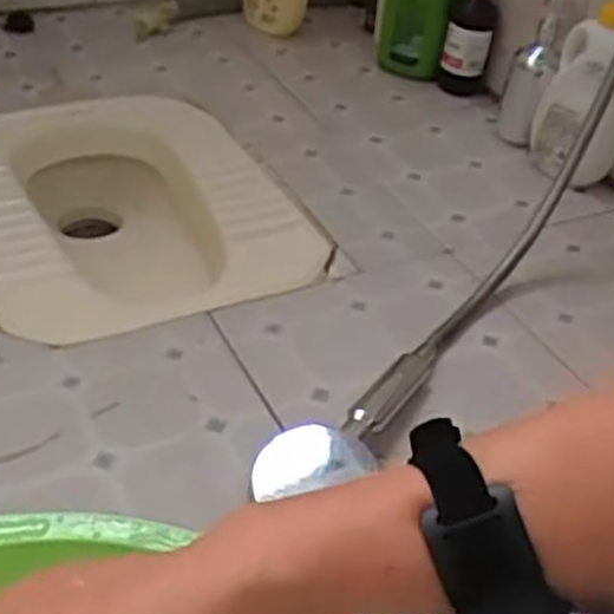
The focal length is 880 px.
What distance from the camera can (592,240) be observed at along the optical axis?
105.6 centimetres

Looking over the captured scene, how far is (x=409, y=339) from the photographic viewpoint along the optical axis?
0.88 meters

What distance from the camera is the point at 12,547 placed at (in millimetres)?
468

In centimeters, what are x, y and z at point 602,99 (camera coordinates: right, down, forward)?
(34.4, -24.1, 99.9)

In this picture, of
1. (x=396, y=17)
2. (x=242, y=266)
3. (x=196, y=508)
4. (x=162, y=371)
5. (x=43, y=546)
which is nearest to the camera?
(x=43, y=546)

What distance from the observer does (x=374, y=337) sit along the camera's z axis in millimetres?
885

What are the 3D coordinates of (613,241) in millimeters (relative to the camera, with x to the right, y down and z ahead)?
(376, -80, 1064)

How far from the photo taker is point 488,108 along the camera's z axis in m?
1.27

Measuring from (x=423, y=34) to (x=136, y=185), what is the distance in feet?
1.56

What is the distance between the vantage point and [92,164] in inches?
46.56

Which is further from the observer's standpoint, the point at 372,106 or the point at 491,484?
the point at 372,106

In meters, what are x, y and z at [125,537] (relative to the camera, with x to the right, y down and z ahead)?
(-0.096, 0.122, 0.475)

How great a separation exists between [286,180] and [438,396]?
0.40 metres

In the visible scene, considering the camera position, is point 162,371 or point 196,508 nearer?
point 196,508

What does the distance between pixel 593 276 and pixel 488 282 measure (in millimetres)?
140

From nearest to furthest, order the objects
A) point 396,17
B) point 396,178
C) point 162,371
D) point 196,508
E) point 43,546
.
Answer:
1. point 43,546
2. point 196,508
3. point 162,371
4. point 396,178
5. point 396,17

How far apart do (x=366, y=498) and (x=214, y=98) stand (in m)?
0.97

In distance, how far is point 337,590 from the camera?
324mm

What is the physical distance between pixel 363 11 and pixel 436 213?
1.742 feet

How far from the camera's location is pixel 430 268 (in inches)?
38.31

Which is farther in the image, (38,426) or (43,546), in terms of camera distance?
(38,426)

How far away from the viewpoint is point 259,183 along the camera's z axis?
109.4cm

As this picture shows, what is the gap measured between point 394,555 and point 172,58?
1122mm
